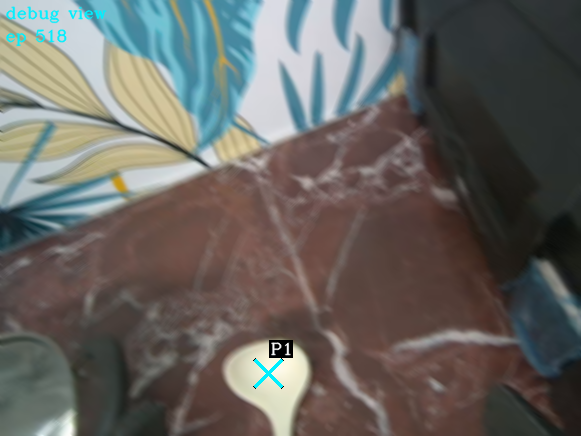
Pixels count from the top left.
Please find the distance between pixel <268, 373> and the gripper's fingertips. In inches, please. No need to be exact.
9 inches.

